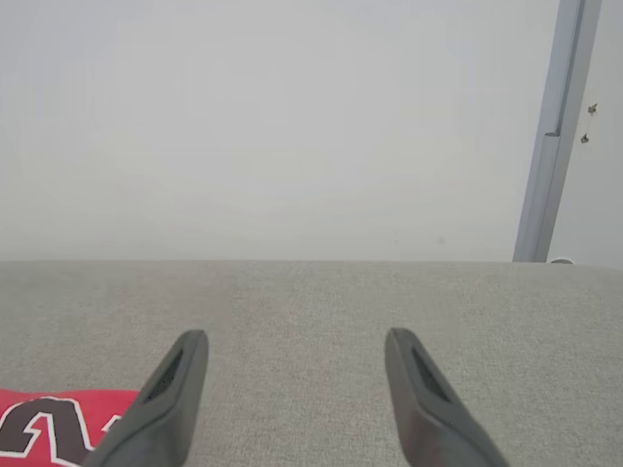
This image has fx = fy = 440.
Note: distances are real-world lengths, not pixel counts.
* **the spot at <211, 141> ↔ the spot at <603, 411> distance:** 53.5 centimetres.
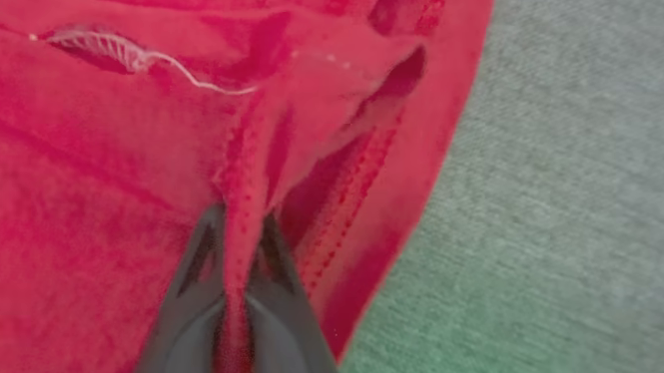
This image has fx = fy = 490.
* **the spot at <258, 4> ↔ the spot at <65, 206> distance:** 6.3 centimetres.
